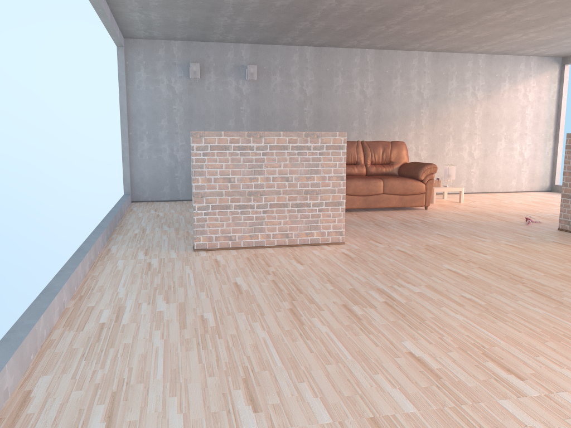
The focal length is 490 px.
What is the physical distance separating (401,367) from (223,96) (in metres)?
6.37

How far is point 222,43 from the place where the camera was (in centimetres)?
770

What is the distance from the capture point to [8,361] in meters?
1.93

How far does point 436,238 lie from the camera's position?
5.01 metres

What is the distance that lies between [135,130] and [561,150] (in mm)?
7660

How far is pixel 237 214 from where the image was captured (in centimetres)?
444

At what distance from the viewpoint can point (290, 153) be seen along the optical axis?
4470 millimetres

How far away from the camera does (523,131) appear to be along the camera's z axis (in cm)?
912

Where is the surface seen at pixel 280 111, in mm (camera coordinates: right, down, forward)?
(-77, -1668, 8063)

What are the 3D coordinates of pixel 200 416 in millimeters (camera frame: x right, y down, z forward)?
(-309, 735, 1797)

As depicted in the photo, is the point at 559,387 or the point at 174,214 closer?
the point at 559,387

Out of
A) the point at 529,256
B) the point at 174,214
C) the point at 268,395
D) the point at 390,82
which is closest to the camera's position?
the point at 268,395

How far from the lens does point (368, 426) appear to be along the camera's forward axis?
5.70 ft

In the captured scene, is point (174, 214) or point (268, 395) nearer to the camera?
point (268, 395)

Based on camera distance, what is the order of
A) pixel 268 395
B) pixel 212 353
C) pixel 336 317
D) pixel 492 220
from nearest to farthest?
pixel 268 395, pixel 212 353, pixel 336 317, pixel 492 220

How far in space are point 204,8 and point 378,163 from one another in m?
3.35

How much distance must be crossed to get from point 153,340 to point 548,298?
241cm

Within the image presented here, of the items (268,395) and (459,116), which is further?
(459,116)

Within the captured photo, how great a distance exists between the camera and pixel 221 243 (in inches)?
175

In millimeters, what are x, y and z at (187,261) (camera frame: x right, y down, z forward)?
(-805, 390, 4043)

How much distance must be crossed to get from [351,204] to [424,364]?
4.58 meters

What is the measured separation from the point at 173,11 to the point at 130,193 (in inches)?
118

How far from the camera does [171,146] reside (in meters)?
7.76
